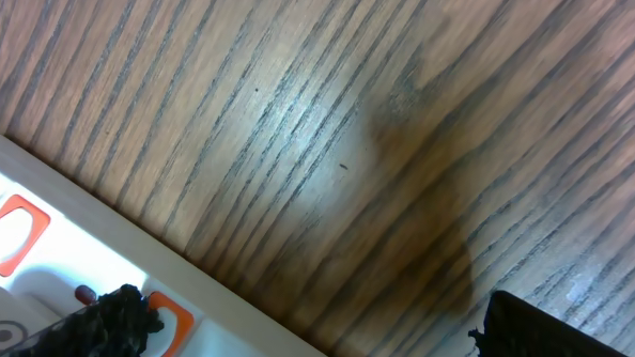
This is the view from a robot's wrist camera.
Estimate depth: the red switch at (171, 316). The depth at the red switch at (171, 316) is 0.101 meters.
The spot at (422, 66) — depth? The camera is separated from the spot at (422, 66) by 0.099 meters.
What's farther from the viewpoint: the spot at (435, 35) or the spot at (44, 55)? From the camera's viewpoint, the farther of the spot at (435, 35) and the spot at (44, 55) is the spot at (44, 55).
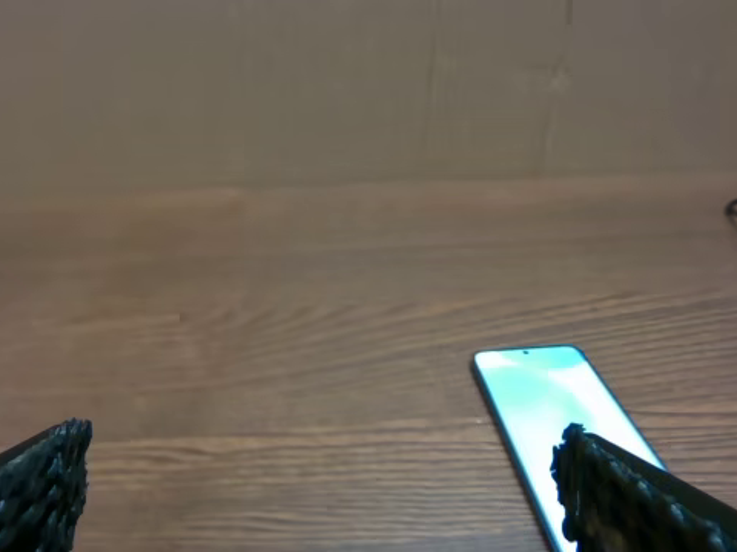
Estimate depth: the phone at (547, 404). The depth at the phone at (547, 404) is 0.308 meters.
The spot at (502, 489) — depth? The camera is separated from the spot at (502, 489) by 0.267 meters.
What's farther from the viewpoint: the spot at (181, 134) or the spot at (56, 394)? From the camera's viewpoint, the farther of the spot at (181, 134) and the spot at (56, 394) is the spot at (181, 134).
